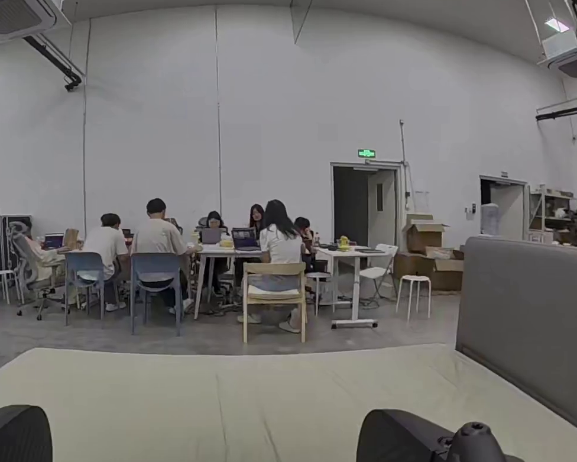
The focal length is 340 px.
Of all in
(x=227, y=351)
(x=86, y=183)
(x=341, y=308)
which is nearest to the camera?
(x=227, y=351)

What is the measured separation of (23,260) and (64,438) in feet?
11.014

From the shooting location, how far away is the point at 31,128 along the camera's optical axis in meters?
5.188

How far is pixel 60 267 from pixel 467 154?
8.097 m

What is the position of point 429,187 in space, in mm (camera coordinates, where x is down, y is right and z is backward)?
(-932, 3029, -6876)

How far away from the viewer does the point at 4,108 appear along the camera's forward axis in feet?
16.448

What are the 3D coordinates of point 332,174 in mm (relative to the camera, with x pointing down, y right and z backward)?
(-1068, 861, -6425)

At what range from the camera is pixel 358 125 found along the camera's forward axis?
6.513 m

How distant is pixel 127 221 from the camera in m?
5.676

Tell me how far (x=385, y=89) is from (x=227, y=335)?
5944 mm

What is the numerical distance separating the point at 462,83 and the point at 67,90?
8.671m

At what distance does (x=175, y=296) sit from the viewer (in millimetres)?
3044

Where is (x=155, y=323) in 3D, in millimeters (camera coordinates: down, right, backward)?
(983, -1385, -3268)

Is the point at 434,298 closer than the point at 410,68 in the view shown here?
Yes

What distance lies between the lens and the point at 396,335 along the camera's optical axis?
3153mm

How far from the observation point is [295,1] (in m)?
5.719

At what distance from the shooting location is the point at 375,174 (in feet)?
23.948

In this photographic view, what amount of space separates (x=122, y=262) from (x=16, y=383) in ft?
8.337

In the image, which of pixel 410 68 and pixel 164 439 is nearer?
pixel 164 439

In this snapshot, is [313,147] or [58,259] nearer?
[58,259]

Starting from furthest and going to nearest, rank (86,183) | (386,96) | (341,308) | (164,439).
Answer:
(386,96) → (86,183) → (341,308) → (164,439)

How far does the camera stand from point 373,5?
6.159 metres

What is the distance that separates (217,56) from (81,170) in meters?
3.443
